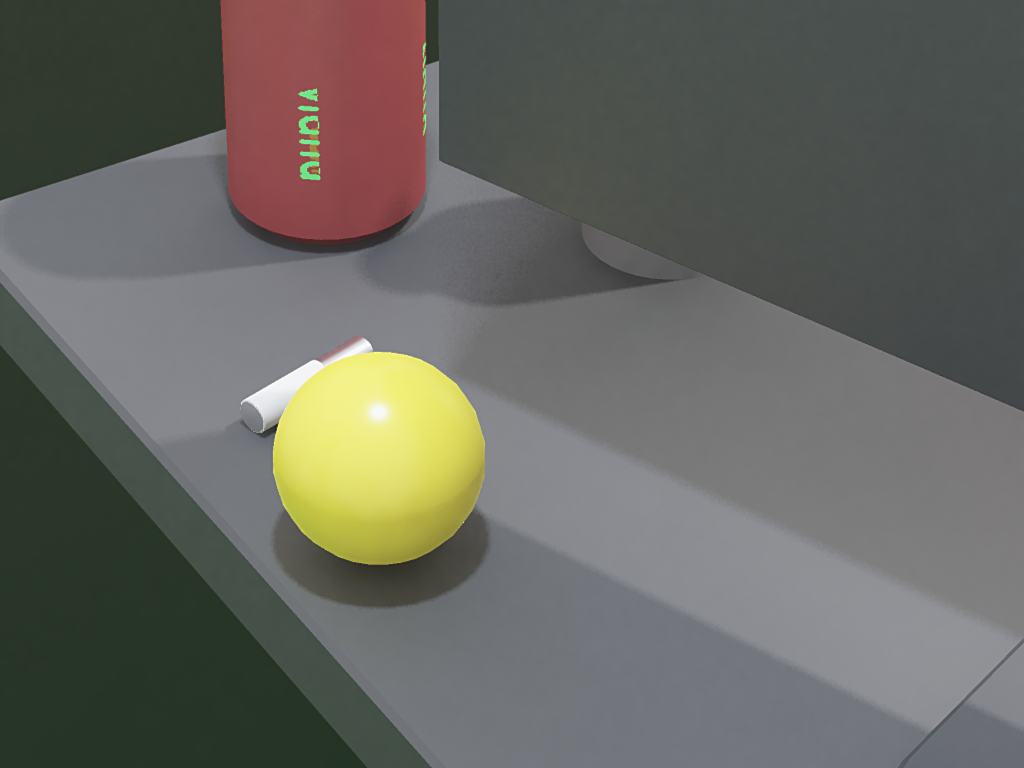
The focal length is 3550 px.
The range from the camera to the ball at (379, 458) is 92cm.
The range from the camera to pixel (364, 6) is 102cm.
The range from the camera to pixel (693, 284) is 106cm.
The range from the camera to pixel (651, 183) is 92cm.
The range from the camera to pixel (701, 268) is 92cm.
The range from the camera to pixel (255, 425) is 100cm.
